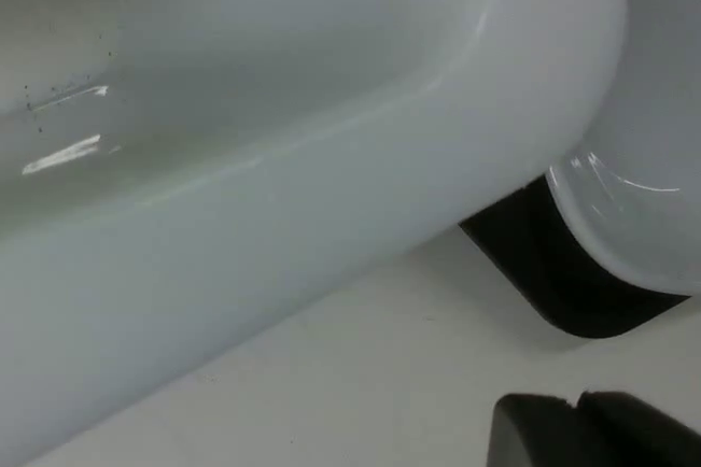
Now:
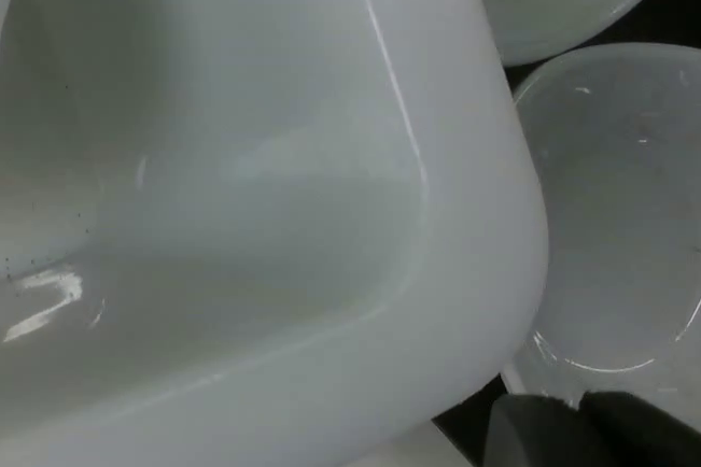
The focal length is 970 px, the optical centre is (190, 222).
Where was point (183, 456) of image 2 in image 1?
[219, 243]
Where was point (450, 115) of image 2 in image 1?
out of view
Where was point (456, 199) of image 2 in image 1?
out of view
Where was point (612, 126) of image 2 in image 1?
out of view
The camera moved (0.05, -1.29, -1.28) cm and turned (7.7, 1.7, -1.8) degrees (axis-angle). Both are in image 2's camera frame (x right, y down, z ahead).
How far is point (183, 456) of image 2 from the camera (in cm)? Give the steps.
Same point in image 1: (219, 243)
Lens distortion: small
Corrected for the turn = (219, 243) rotated by (-7.7, -1.7, 1.8) degrees = (188, 375)
Shift in y = 375 - 456 = -81 px
Pixels from centre = 375 - 222 = 153 px
Depth = (focal length × move down - pixels from centre × move ahead) / shift = (970 × (-1.29) - 153 × (-1.28)) / (-81) = (-1251.3 - (-195.84)) / (-81) = -1055.46 / (-81) = 13.0 cm
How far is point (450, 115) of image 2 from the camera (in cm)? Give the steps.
Same point in image 1: out of view, so can't triangulate
Estimated depth ≈ 14.4 cm
